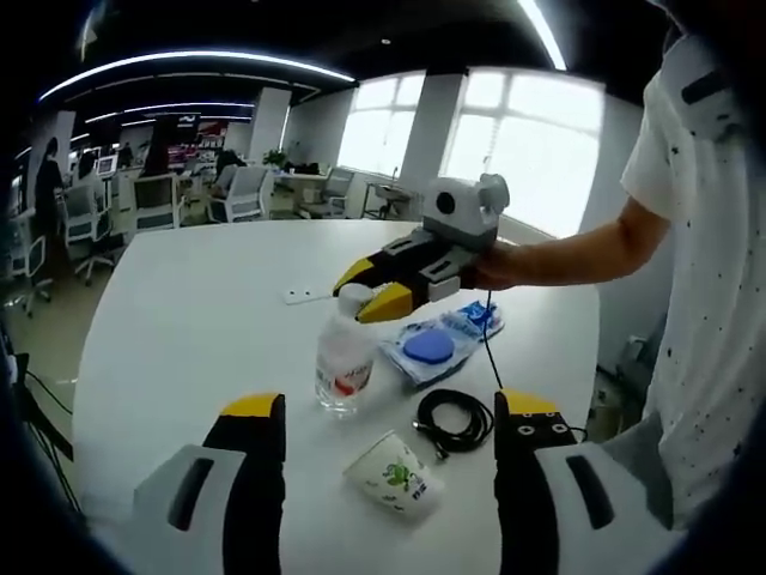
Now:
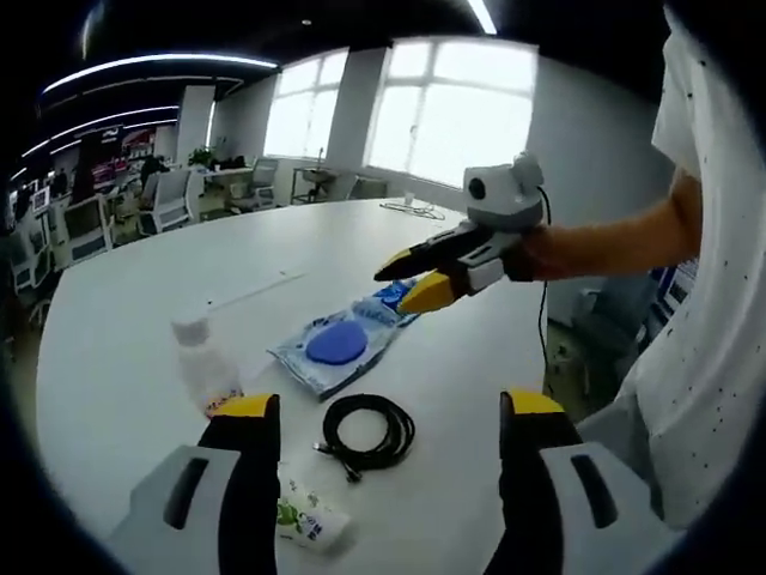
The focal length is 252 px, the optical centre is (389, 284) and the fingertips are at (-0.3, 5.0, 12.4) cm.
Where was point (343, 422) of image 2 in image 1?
[436, 409]
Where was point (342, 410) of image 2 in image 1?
[434, 400]
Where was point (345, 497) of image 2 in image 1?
[437, 469]
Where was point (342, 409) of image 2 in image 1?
[435, 399]
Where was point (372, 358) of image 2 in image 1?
[460, 362]
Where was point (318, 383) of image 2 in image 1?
[416, 376]
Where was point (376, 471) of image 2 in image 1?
[459, 453]
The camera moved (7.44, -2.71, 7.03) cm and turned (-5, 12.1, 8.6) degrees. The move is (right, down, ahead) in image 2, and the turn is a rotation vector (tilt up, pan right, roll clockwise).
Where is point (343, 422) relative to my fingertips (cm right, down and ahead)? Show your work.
Same point in image 1: (436, 409)
Lens distortion: too large to triangulate
Depth: about 27.5 cm
Right of the camera: about -5.7 cm
Down from the camera: about 17.0 cm
Offset = (right, down, depth) - fingertips = (-5.7, 17.0, 27.5) - (-0.3, 5.0, 12.4) = (-5.4, 12.0, 15.1) cm
Between the fingers? no
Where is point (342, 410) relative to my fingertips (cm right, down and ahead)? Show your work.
Same point in image 1: (434, 400)
Lens distortion: too large to triangulate
Depth: about 28.5 cm
Right of the camera: about -5.9 cm
Down from the camera: about 15.8 cm
Offset = (right, down, depth) - fingertips = (-5.9, 15.8, 28.5) - (-0.3, 5.0, 12.4) = (-5.6, 10.8, 16.1) cm
Between the fingers? no
